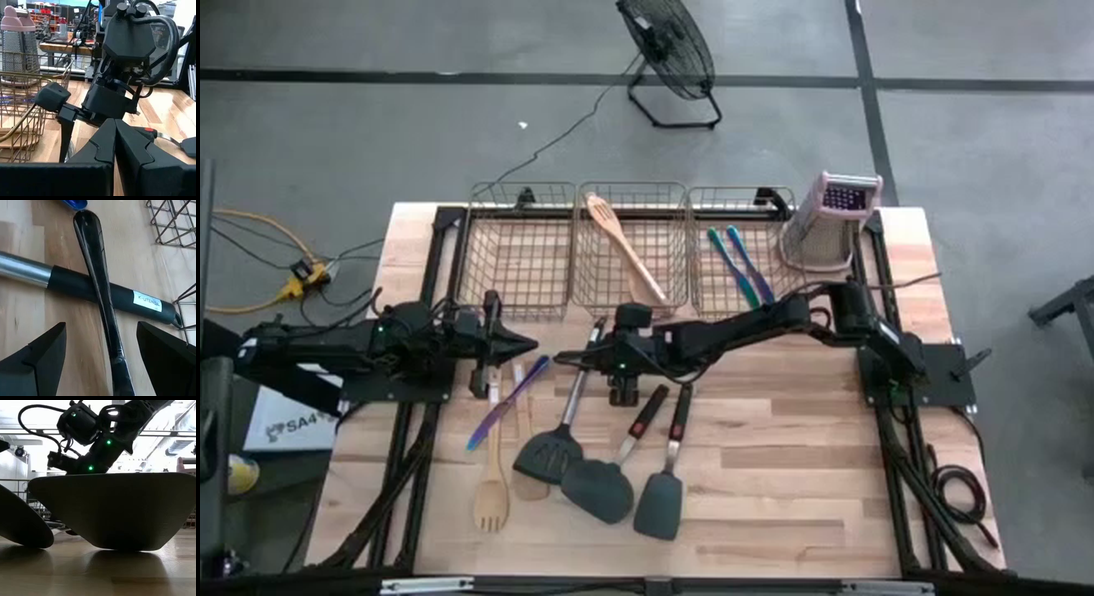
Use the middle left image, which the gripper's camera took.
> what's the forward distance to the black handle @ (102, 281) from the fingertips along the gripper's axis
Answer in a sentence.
In the gripper's forward direction, the gap from the tips to the black handle @ (102, 281) measures 1.5 centimetres.
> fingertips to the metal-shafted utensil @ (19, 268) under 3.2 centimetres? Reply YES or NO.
NO
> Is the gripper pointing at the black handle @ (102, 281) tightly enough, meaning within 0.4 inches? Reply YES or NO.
NO
